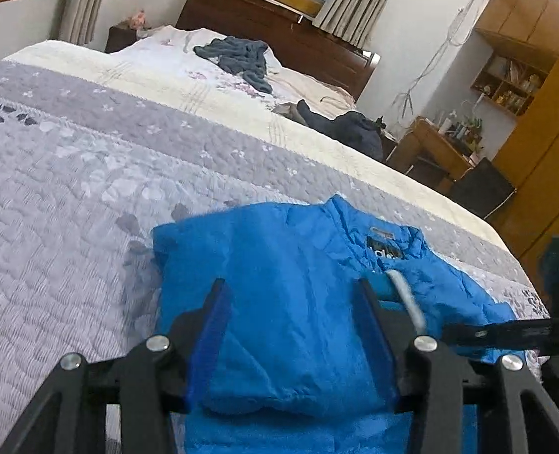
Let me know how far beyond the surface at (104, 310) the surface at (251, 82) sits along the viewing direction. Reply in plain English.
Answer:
162.5 centimetres, approximately.
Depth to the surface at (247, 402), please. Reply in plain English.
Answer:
Roughly 15.9 centimetres from the viewpoint.
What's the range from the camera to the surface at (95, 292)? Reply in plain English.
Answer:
Looks like 20.1 centimetres.
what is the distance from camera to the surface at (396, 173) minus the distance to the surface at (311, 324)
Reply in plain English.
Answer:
About 54.7 centimetres further away.
